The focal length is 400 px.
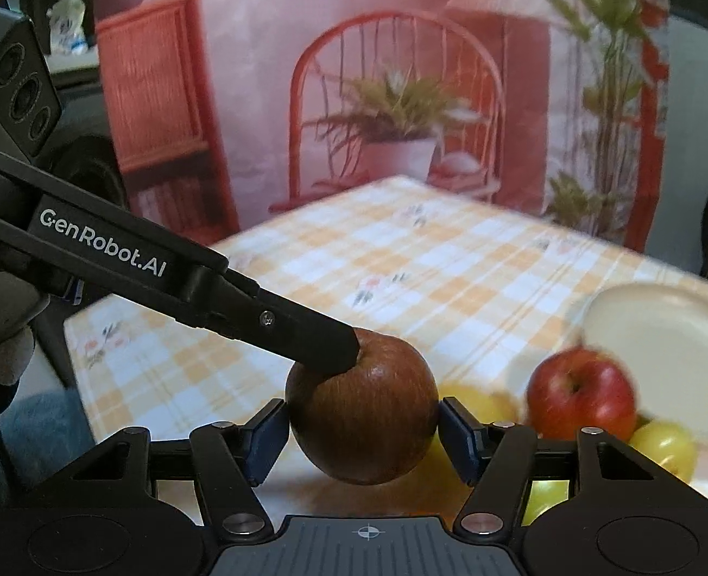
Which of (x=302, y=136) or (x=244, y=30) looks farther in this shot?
(x=302, y=136)

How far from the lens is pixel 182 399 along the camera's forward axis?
273mm

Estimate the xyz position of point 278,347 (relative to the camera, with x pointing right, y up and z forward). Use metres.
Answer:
(-0.022, -0.018, 0.118)

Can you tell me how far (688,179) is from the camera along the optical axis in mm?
1062

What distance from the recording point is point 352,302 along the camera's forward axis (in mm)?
367

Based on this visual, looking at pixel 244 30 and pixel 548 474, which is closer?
pixel 548 474

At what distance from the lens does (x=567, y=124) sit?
734 millimetres

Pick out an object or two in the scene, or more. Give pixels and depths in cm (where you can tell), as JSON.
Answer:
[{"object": "yellow lemon", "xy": [478, 406]}, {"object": "cream plate", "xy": [681, 354], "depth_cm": 24.8}, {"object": "red apple", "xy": [581, 395], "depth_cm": 17.8}]

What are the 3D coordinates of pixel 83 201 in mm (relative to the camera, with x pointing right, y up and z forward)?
(-60, 20, 74)

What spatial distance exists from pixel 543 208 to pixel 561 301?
0.58 m

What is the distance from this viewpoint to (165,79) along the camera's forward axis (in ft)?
1.92

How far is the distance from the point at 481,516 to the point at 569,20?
3.003 ft

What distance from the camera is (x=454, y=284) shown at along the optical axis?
0.38 meters

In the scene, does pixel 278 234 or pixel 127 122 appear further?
pixel 127 122

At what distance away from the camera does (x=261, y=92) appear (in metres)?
0.64

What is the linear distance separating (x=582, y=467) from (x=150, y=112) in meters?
0.77

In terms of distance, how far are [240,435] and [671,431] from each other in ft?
0.68

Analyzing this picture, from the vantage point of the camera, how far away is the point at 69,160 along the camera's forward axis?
0.88 meters
